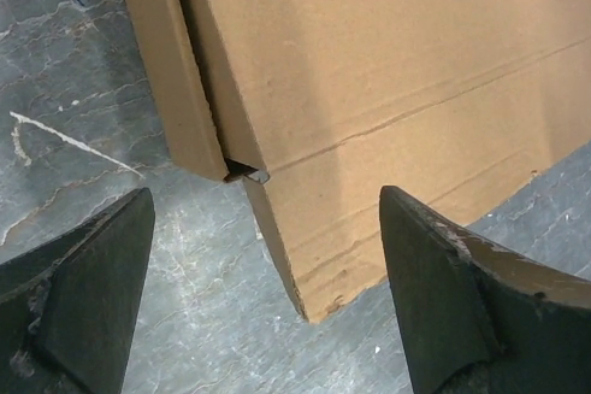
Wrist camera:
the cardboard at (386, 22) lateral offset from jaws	right: 5.5 centimeters
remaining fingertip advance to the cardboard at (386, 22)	8.7 centimeters
